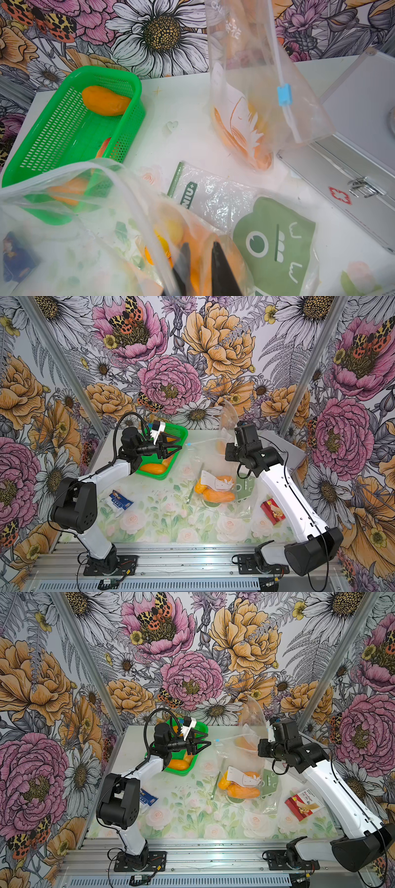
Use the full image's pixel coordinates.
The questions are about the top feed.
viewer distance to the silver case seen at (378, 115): 219mm
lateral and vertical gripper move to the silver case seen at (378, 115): 233mm to the right and 34mm up
